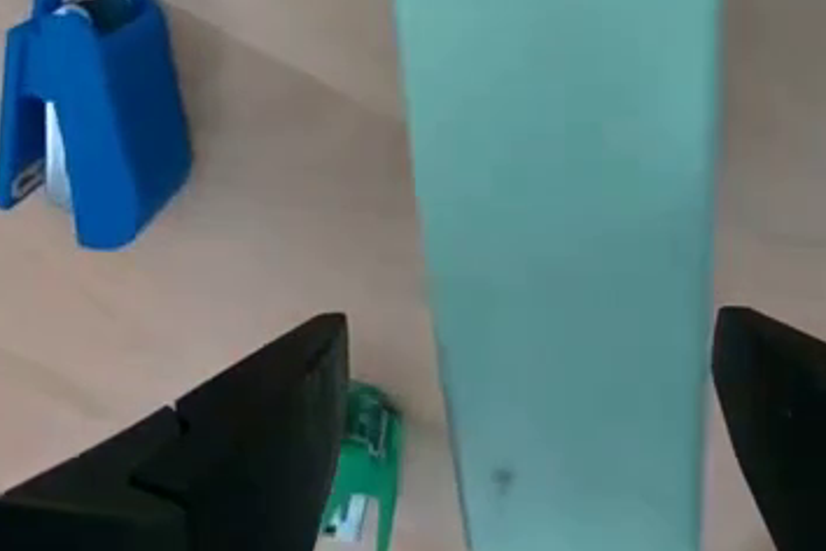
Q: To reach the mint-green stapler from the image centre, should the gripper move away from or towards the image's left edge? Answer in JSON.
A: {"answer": "away from"}
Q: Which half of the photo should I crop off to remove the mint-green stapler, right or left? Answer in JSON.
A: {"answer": "right"}
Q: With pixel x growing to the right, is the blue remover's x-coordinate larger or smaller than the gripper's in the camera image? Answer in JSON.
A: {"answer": "smaller"}
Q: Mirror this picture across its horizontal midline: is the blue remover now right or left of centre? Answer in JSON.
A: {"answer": "left"}
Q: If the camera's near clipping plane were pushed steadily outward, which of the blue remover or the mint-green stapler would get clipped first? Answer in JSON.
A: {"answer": "the mint-green stapler"}
